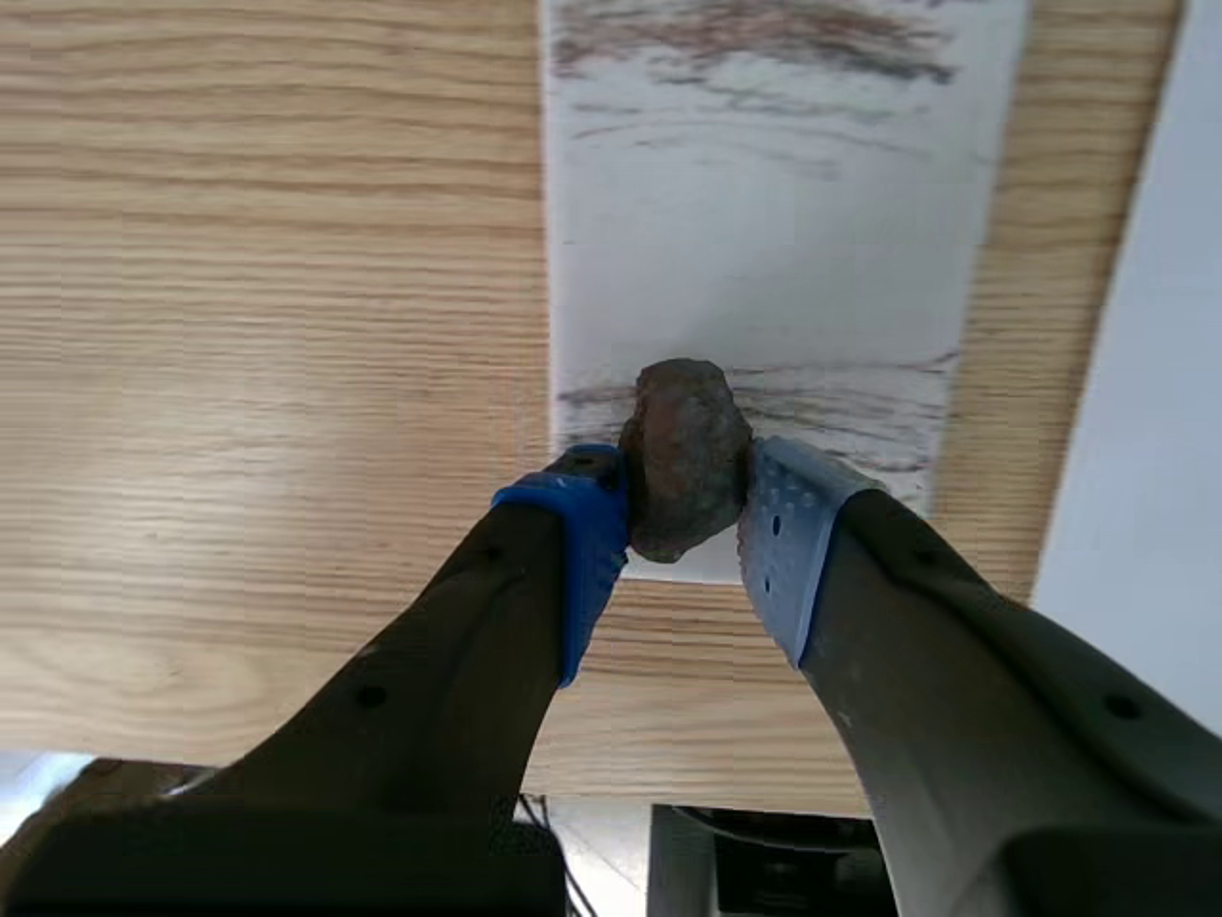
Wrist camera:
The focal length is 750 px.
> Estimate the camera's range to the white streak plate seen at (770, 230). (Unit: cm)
10.2 centimetres
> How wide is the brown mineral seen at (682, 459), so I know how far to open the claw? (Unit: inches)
0.8 inches
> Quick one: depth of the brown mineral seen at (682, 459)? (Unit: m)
0.124 metres
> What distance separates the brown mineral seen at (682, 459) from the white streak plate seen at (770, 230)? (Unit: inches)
1.5 inches
